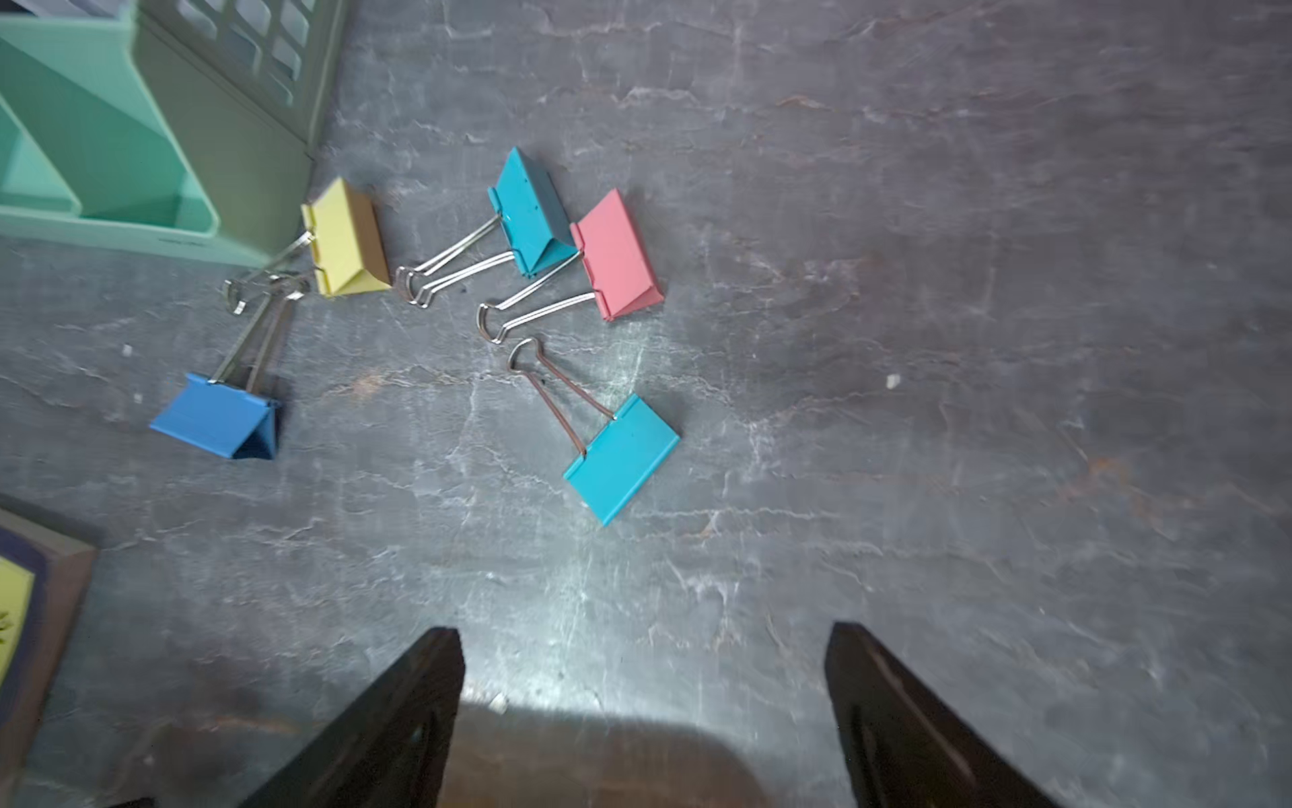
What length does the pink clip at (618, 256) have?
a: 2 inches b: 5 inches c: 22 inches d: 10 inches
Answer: a
